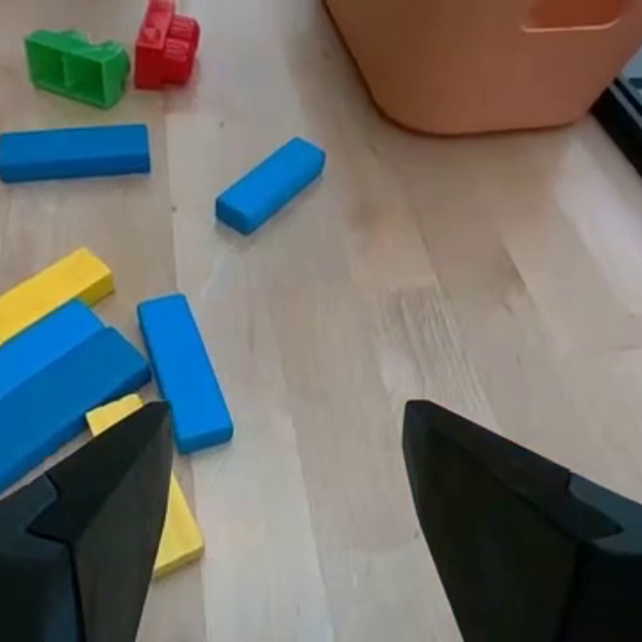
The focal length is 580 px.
- If a spotlight crossed the photo starting at the right edge, would it light the orange bin at (477, 65) after or before lighting the centre?
- before
- Turn the image a quarter turn anticlockwise: which of the blue bar block at (268, 188) or the red block at (168, 32) is then nearer the left-hand edge?
- the red block
- To move the red block at (168, 32) away from the middle of the image, do I slide it left or right?
- left
- Would you disagree or agree with calling it a mistake to say the red block at (168, 32) is left of the gripper from the camera's view?
- disagree
